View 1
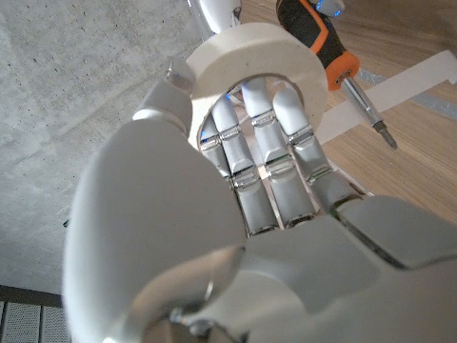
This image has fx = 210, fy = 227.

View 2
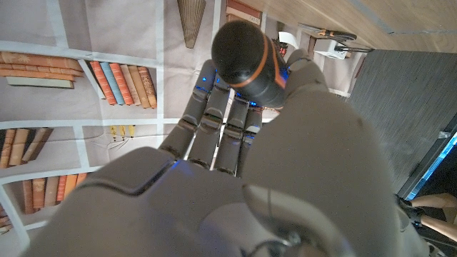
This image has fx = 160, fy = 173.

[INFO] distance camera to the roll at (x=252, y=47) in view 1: 112 mm
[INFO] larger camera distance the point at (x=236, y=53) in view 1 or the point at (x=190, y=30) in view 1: The point at (x=190, y=30) in view 1
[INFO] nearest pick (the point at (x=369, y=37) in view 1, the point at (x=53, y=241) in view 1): The point at (x=369, y=37) in view 1
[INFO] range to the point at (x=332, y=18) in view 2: 438 mm
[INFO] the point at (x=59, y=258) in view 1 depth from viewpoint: 1189 mm
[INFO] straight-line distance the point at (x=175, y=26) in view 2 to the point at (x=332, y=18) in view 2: 428 mm
